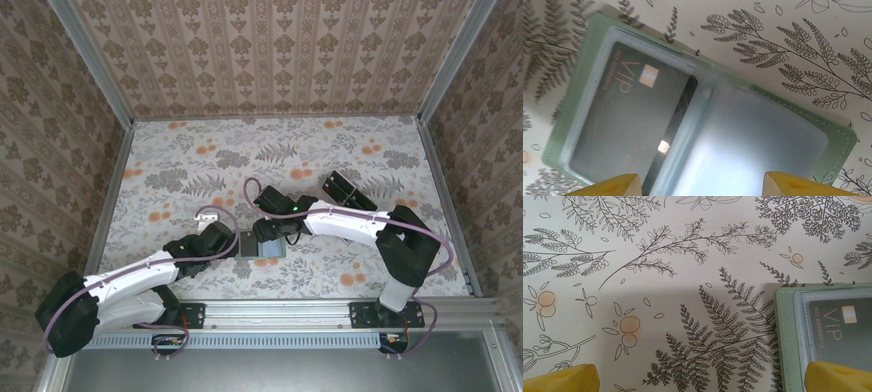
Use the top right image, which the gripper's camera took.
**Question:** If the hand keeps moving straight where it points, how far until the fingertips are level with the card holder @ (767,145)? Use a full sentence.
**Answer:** Along where the gripper points, the separation between its tips and the card holder @ (767,145) is 4 centimetres.

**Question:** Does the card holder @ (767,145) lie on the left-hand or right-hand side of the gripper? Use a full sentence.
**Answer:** Relative to the gripper, the card holder @ (767,145) is on the right.

